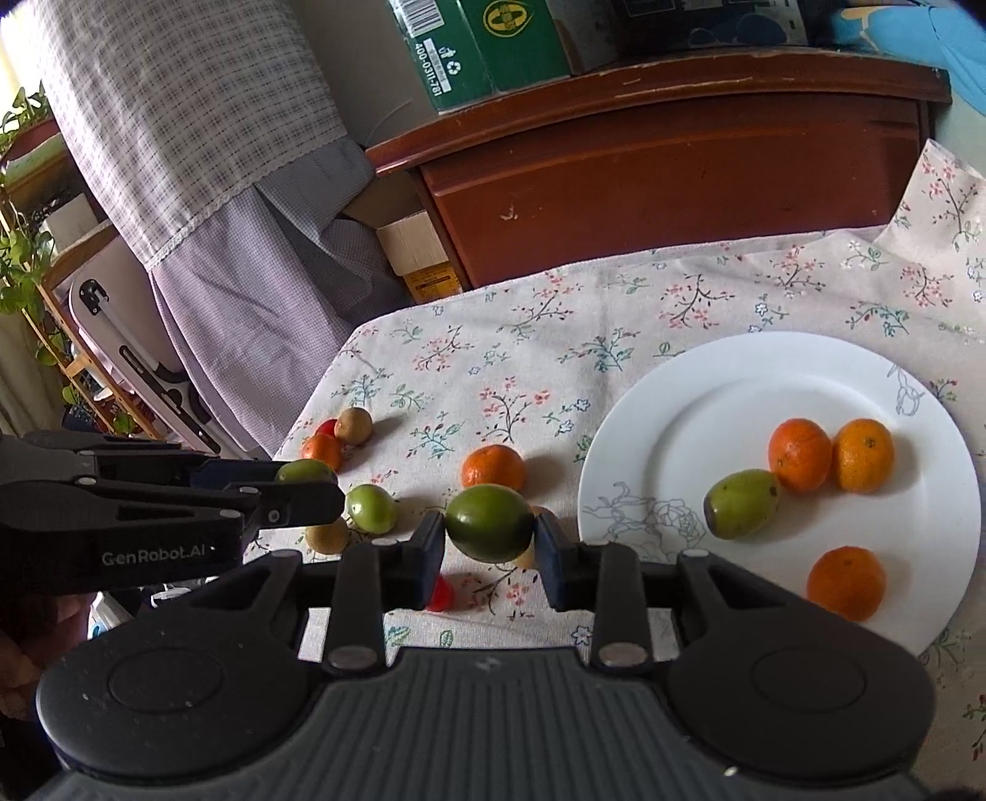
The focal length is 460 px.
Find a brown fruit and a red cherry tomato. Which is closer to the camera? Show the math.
Brown fruit: at (354, 426), depth ≈ 31.8 cm
Red cherry tomato: at (447, 599), depth ≈ 20.3 cm
Compare the depths: 20.3 < 31.8
Answer: red cherry tomato
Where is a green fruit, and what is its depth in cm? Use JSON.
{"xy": [741, 504], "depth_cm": 16.0}
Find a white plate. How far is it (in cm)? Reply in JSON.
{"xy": [696, 421], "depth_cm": 22.5}
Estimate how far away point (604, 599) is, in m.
0.07
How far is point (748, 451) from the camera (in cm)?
20.0
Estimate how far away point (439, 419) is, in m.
0.32
